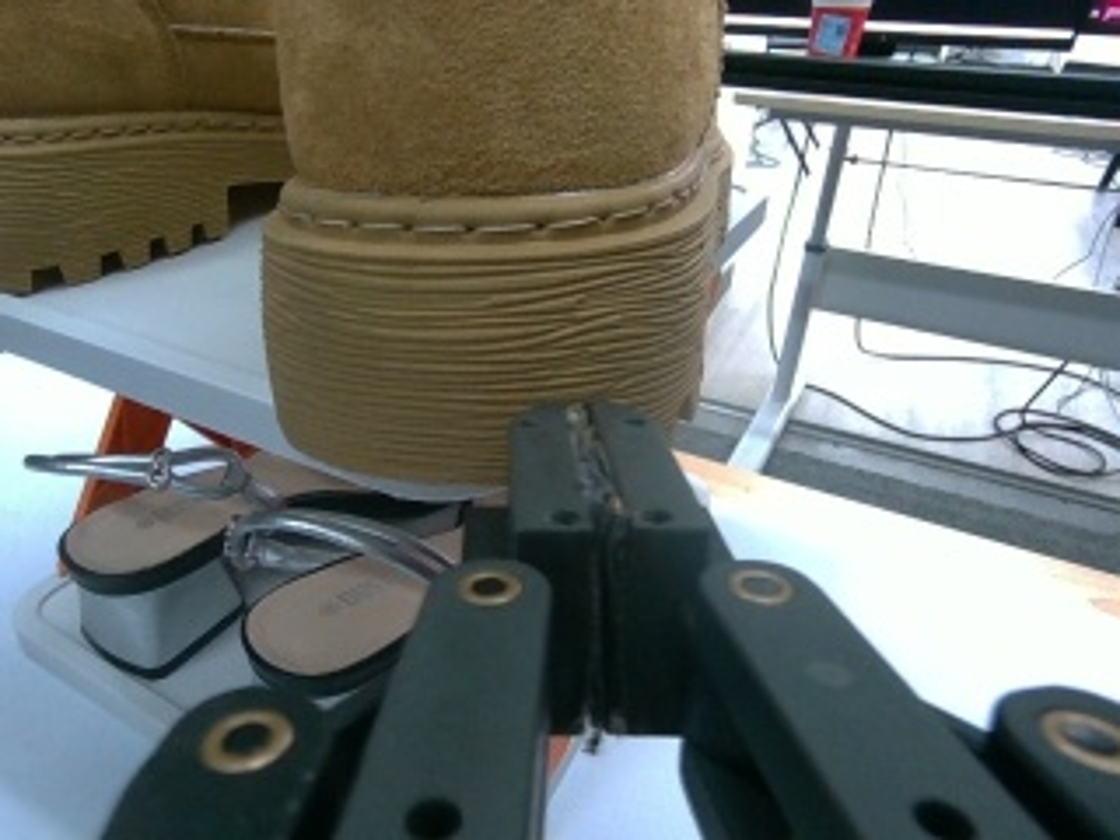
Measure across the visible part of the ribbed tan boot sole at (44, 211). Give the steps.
Real size ≈ 4.6 cm
Endpoints: (42, 285), (48, 120)
Size in the image = √((48 - 42)² + (285 - 120)²) = 165 px
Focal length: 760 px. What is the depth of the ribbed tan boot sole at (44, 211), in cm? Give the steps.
Distance = focal length · real size / size in the image = 760 · 4.6 / 165 = 21.2 cm
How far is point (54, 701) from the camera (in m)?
0.299
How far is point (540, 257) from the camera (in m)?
0.107
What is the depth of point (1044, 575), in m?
0.381
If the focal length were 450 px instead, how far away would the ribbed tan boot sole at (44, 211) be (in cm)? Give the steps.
Distance = focal length · real size / size in the image = 450 · 4.6 / 165 = 12.5 cm
